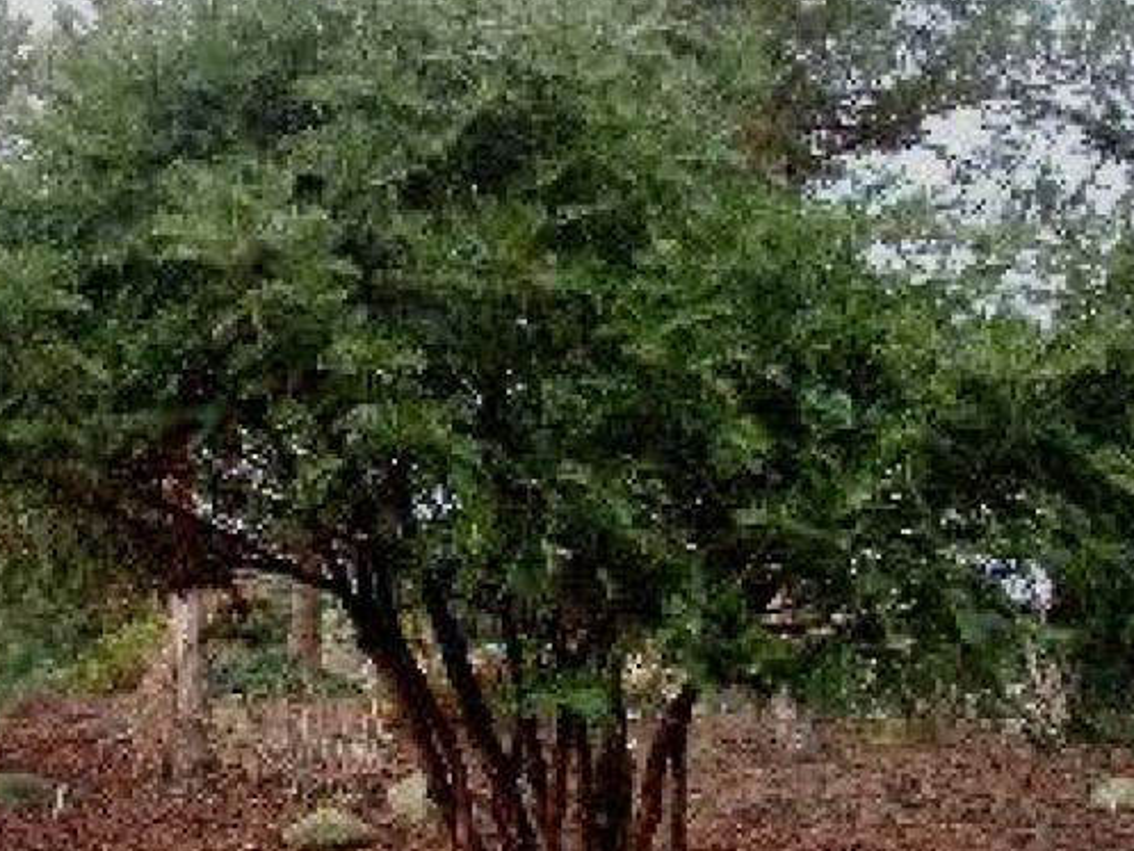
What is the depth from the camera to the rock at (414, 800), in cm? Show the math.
Edges: (402, 777), (420, 828)
Physical size across the line of sight ≈ 25.9 cm
Apparent size = sqrt((420 - 402)^2 + (828 - 777)^2) = 54 px
Focal length ≈ 1840 px
Distance from the camera = focal length * physical size / apparent size = 1840 * 25.9 / 54 = 882.5 cm
